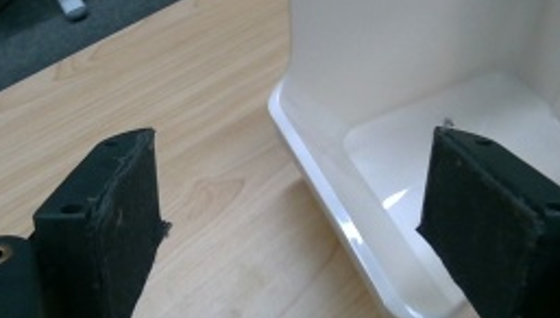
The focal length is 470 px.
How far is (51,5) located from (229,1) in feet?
5.07

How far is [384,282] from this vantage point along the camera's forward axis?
0.17 meters

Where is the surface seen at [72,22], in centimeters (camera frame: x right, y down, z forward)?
(-70.0, -46.0, 158.2)

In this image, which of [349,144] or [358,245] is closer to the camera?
[358,245]

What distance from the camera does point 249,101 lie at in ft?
1.02

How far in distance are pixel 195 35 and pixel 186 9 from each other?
3.5cm

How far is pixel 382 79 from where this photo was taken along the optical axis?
0.27 meters

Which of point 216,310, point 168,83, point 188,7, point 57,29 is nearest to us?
point 216,310

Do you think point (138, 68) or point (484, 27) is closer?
point (484, 27)

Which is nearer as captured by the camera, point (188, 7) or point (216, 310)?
point (216, 310)

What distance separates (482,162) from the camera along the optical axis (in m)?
0.09

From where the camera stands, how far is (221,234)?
9.94 inches

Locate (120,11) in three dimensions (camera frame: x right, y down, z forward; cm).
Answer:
(-53.5, -49.4, 158.2)

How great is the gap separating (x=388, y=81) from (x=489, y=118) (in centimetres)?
6.3

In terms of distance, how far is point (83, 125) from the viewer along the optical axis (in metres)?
0.31

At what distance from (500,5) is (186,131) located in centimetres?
19.5

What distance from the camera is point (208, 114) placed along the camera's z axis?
0.31 m

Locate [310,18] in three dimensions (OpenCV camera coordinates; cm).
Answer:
(1.4, -6.6, 22.7)

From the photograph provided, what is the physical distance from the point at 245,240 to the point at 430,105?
0.461 feet

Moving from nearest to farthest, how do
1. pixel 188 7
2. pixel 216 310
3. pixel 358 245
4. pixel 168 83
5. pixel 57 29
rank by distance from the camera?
1. pixel 358 245
2. pixel 216 310
3. pixel 168 83
4. pixel 188 7
5. pixel 57 29

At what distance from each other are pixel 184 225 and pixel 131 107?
4.18 inches

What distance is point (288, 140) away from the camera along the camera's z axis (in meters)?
0.22

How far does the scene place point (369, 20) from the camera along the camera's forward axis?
24.0 cm
